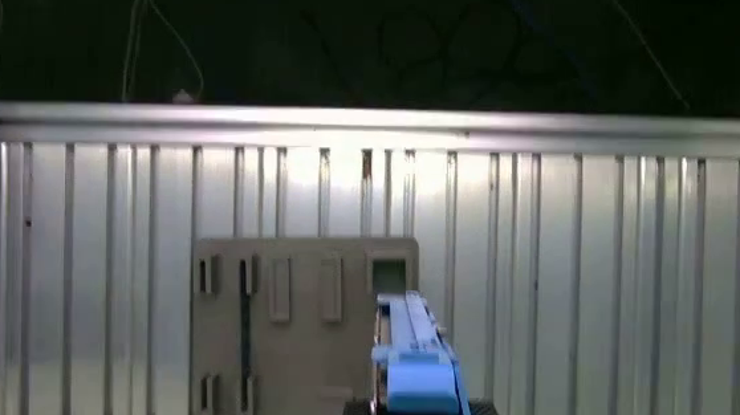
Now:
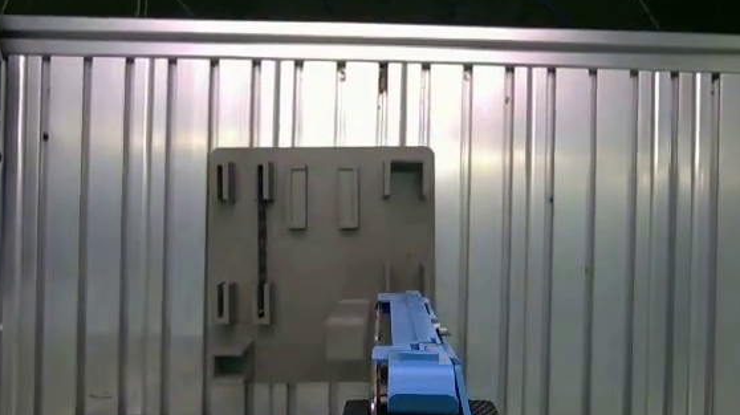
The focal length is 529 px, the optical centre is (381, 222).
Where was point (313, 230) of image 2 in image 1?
[297, 322]
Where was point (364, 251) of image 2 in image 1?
[347, 341]
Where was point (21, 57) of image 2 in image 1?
[3, 144]
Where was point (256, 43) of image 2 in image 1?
[238, 129]
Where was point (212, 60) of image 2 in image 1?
[195, 146]
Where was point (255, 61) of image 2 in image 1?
[238, 148]
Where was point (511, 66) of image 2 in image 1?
[496, 153]
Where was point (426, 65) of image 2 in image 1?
[410, 152]
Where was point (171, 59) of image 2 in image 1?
[153, 145]
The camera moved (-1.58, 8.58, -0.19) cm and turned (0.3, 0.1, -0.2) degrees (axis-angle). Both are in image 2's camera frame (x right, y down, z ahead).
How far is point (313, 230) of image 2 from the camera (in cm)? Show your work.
Match in image 1: (297, 322)
Lens distortion: small
Without the rotation = (297, 322) rotated by (-0.3, -0.1, 0.2) degrees = (296, 325)
Disparity in y = 325 − 230 = 95 px
Pixels from centre = 325 − 222 = 103 px
Depth = (focal length × move down − pixels from centre × move ahead) ÷ disparity = (529 × 8.58 − 103 × (-0.19)) ÷ 95 = (4538.82 − (-19.57)) ÷ 95 = 4558.39 ÷ 95 = 48.0 cm
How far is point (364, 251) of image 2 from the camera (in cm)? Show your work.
Match in image 1: (347, 341)
Lens distortion: small
Without the rotation = (347, 341) rotated by (-0.3, -0.1, 0.2) degrees = (346, 344)
Disparity in y = 344 − 251 = 93 px
Pixels from centre = 344 − 222 = 122 px
Depth = (focal length × move down − pixels from centre × move ahead) ÷ disparity = (529 × 8.58 − 122 × (-0.19)) ÷ 93 = (4538.82 − (-23.18)) ÷ 93 = 4562 ÷ 93 = 49.1 cm
